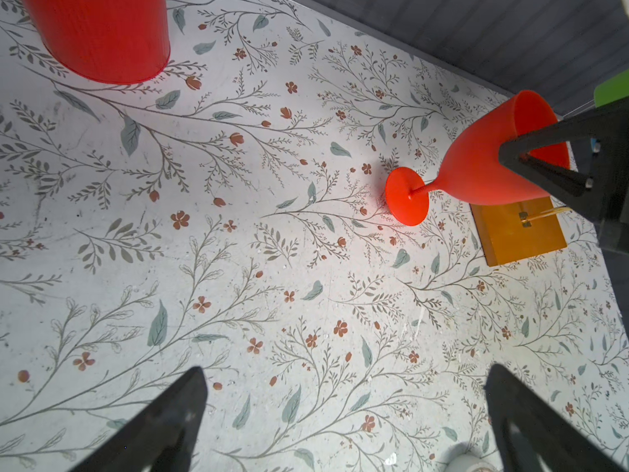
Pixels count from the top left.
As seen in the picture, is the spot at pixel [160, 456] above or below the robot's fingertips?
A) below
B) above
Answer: A)
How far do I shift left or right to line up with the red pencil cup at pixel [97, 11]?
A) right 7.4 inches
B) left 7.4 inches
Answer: B)
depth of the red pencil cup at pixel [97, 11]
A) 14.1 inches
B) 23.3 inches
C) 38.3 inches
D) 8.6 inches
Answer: D)
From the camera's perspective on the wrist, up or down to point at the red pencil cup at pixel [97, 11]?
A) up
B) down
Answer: A)
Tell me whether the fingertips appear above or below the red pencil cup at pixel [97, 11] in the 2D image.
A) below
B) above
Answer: A)
